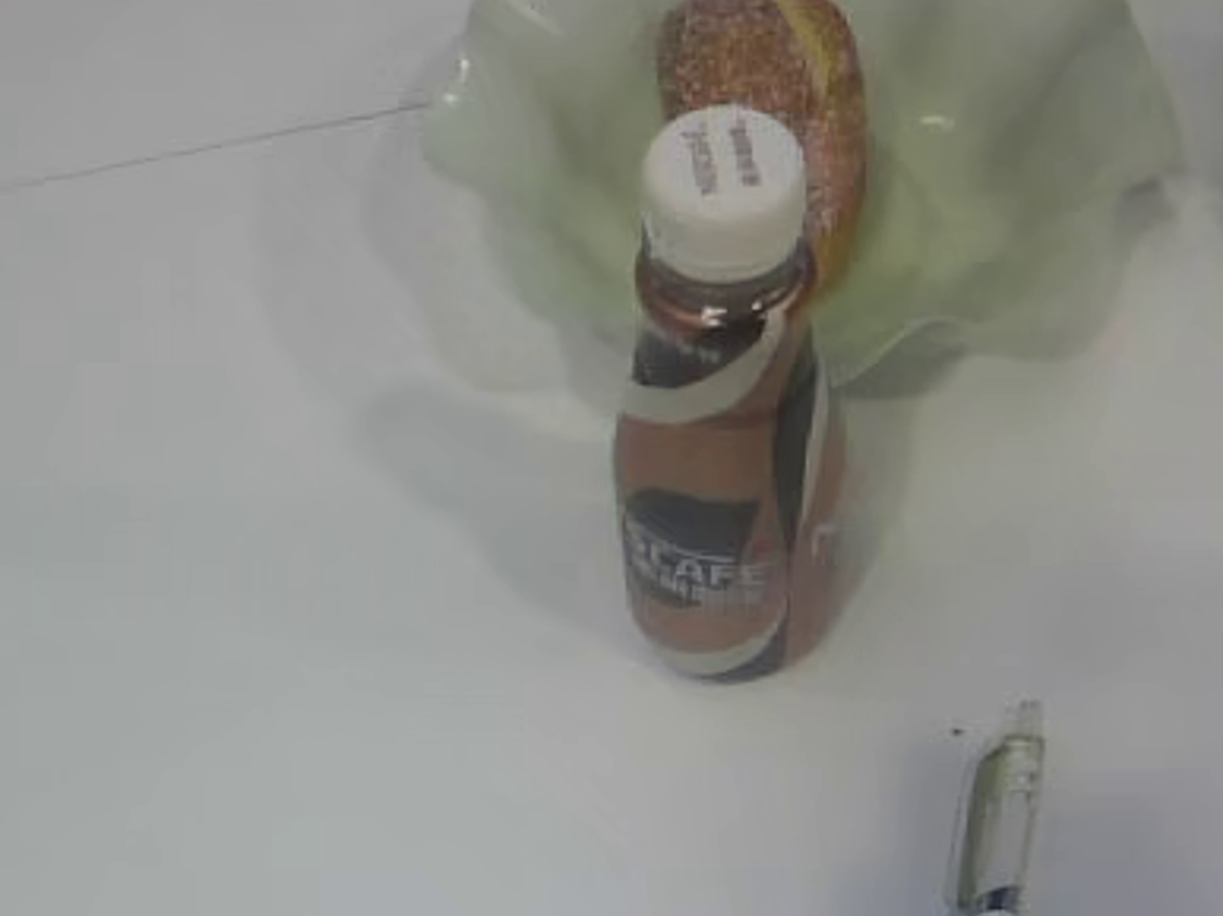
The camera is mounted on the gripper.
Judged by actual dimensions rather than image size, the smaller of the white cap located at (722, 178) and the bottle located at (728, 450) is the white cap.
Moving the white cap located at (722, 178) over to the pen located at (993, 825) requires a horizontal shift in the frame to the right.
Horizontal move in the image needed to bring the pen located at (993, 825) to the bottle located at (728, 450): left.
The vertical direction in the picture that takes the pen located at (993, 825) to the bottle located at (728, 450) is up.
